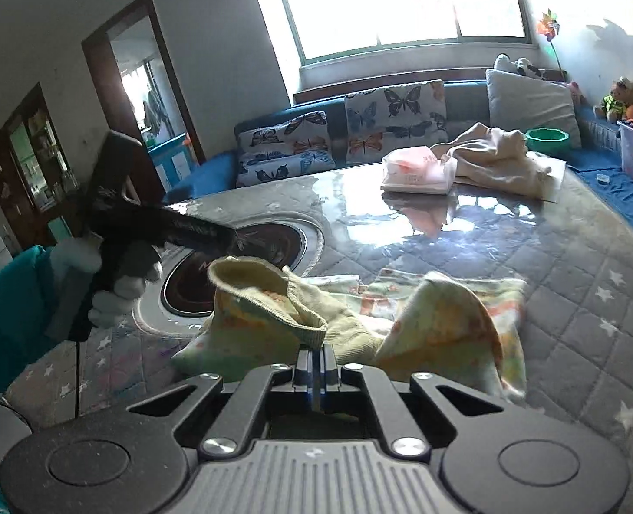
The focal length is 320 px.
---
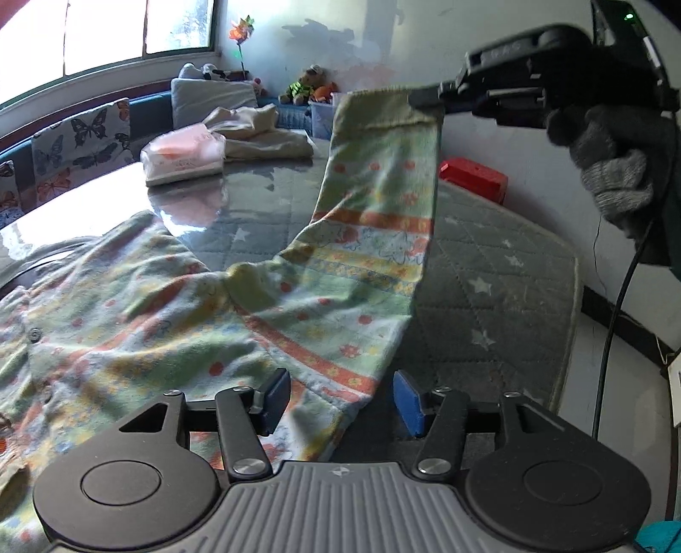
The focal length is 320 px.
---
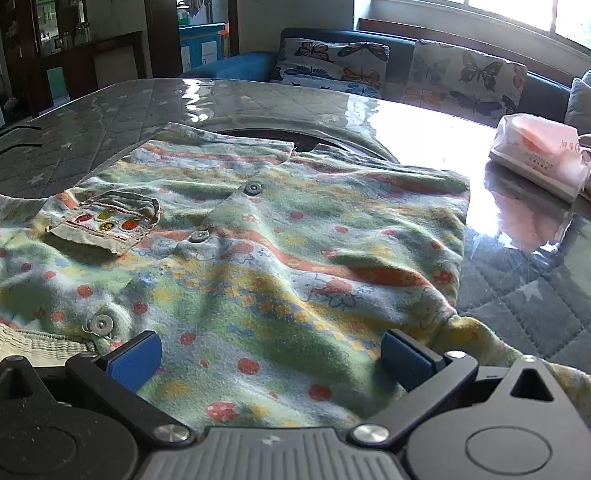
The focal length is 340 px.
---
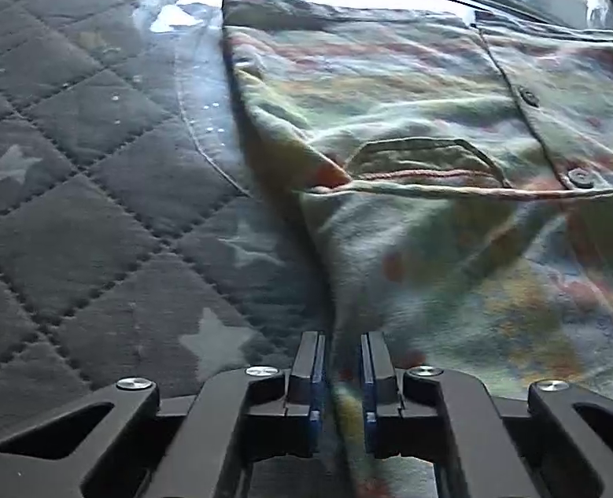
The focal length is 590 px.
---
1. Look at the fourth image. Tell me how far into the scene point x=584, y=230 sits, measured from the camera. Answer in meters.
It's 0.21 meters away.
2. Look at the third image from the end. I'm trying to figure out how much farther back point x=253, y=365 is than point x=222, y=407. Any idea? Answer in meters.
Looks like 0.09 meters.
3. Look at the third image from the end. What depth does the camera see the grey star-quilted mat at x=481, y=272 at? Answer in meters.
It's 0.29 meters away.
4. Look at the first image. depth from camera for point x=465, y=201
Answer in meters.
0.45 meters or so.
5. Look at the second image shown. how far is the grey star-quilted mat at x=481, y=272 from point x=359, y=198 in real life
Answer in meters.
I get 0.14 meters.
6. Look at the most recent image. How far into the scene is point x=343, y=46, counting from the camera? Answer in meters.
It's roughly 0.32 meters from the lens.
